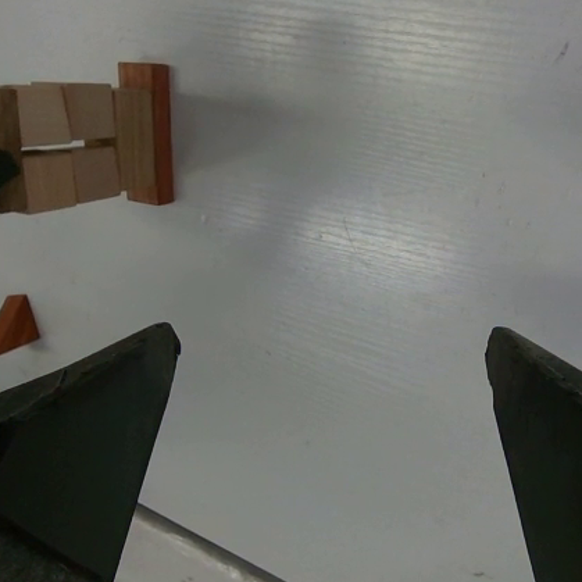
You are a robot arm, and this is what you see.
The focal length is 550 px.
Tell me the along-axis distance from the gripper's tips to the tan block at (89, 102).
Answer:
approximately 18.0 cm
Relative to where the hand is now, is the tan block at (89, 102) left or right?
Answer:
left
